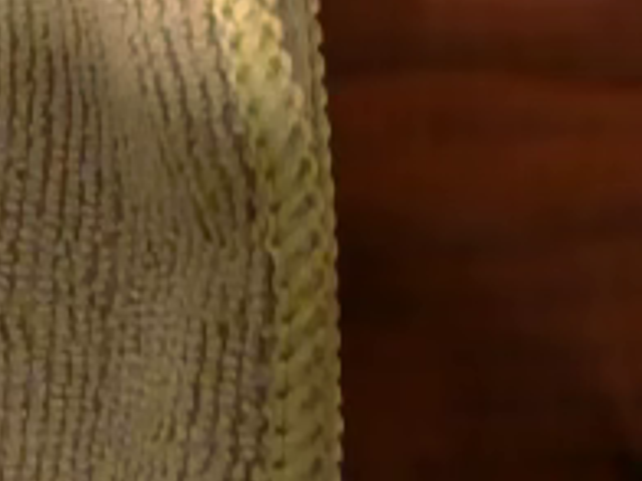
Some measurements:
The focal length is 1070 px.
| pixel <181, 472> camera depth | 10.3 centimetres |
| line length pixel <24, 204> to pixel <44, 253> | 0.5 centimetres |
| lens-to-pixel <434, 263> distance | 10.6 centimetres |
| sensor-to-pixel <24, 204> distance | 10.6 centimetres |
| point-to-point distance pixel <434, 263>–pixel <181, 472> | 3.1 centimetres |
| range to pixel <214, 253> | 10.1 centimetres |
